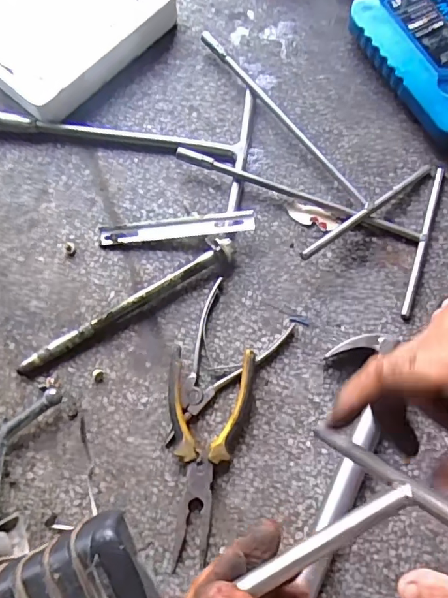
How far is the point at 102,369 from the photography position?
0.495 meters

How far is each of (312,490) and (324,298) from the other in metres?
0.188

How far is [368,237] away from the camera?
1.762ft

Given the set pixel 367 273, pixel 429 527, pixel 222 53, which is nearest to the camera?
pixel 429 527

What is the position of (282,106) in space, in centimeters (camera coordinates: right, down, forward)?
(7.1, -23.4, 58.7)

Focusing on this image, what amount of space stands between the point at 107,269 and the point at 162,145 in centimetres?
15.8

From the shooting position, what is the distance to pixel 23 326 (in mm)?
508

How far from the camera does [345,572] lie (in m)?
0.443

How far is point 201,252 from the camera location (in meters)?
0.531

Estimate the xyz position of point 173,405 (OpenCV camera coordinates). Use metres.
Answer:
(-0.046, 0.097, 0.460)

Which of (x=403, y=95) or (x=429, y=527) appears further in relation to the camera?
(x=403, y=95)

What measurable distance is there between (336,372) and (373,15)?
1.377 feet

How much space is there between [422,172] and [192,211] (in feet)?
0.882

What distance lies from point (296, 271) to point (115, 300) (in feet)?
0.631

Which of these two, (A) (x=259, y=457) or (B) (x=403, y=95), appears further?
(B) (x=403, y=95)

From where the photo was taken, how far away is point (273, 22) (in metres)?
0.627

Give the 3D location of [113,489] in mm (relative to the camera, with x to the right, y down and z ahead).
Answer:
(-100, 172, 461)

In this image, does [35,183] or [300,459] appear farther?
[35,183]

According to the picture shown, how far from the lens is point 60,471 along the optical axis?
0.466 metres

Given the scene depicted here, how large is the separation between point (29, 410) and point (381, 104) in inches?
20.46

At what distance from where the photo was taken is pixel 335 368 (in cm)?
49.6

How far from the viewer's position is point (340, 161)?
0.567 metres

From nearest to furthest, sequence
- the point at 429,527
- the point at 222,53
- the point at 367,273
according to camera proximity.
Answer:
1. the point at 429,527
2. the point at 367,273
3. the point at 222,53
